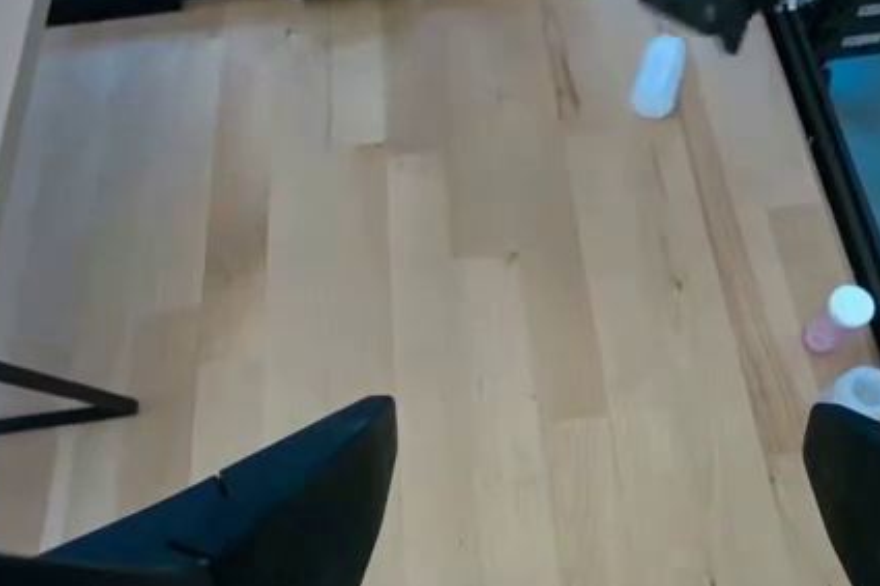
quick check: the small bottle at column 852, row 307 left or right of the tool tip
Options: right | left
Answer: right
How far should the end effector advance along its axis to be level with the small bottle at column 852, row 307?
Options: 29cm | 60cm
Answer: 29cm
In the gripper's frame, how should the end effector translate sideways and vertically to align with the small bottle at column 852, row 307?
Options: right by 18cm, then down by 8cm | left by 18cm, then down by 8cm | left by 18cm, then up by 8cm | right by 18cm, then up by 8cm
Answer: right by 18cm, then down by 8cm
